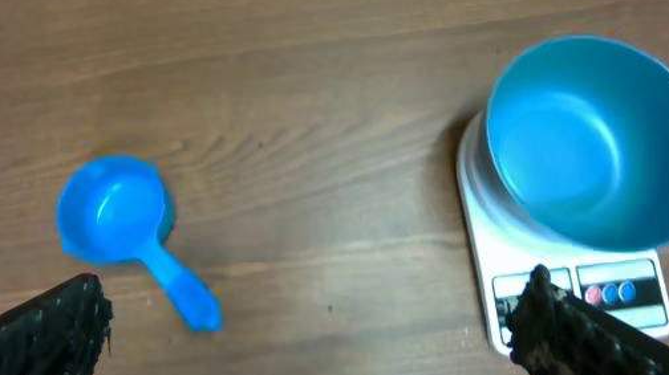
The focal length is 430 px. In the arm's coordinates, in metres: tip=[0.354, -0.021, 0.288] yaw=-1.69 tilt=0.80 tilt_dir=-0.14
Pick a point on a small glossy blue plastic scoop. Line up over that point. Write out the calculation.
Small glossy blue plastic scoop: pixel (112, 212)
Going straight down, the gripper lands at: (311, 300)
Gap right in the image ≈ -0.180 m
Gap up in the image ≈ 0.073 m
Image right, in the arm's axes = (cos(yaw), sin(yaw)) = (cos(-1.69), sin(-1.69)) = (-0.119, -0.993)
Image up, in the arm's axes = (-sin(yaw), cos(yaw)) = (0.993, -0.119)
Move = gap right · image right + gap up · image up = -0.180 · (-0.119, -0.993) + 0.073 · (0.993, -0.119) = (0.094, 0.170) m
Target = tip + move = (0.354, -0.021) + (0.094, 0.170) = (0.448, 0.149) m
Distance to move = √(0.094² + 0.170²) = 0.194 m
Lined up before moving (within 0.02 m)? 0.194 ≥ 0.02, so no
